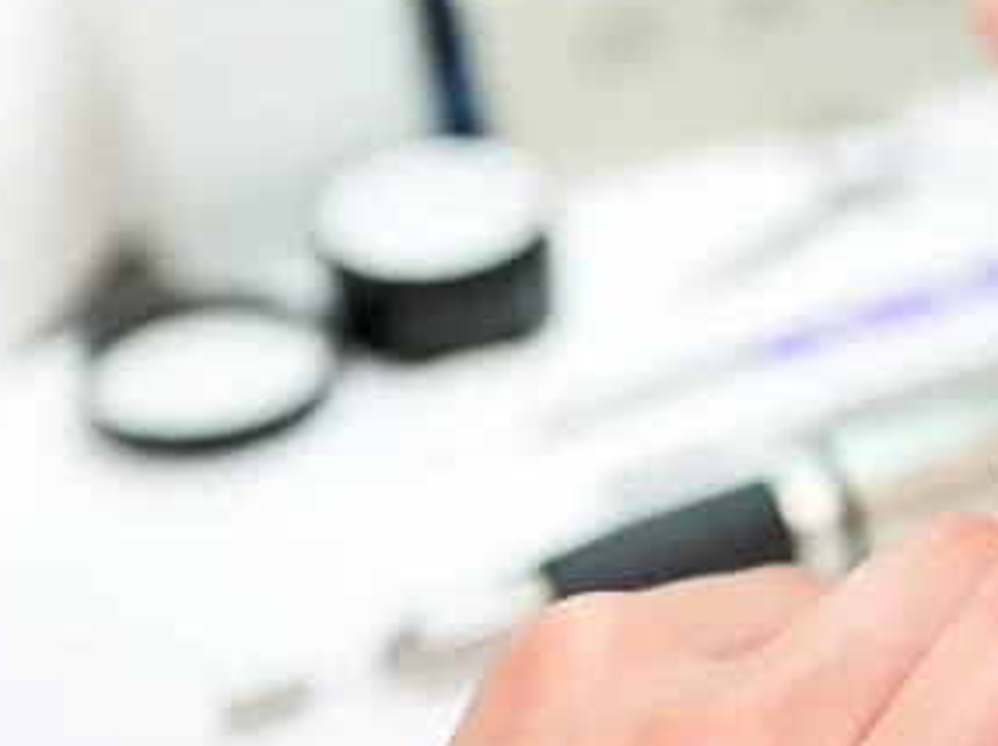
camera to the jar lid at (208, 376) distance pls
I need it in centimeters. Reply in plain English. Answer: The jar lid at (208, 376) lies at roughly 57.4 centimeters from the camera.
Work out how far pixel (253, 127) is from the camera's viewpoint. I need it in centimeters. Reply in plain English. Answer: The camera depth at pixel (253, 127) is 61.3 centimeters.
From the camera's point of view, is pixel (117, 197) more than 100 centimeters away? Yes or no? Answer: No.
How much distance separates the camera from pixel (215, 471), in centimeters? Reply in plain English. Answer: Relative to the camera, pixel (215, 471) sits at a depth of 56.1 centimeters.
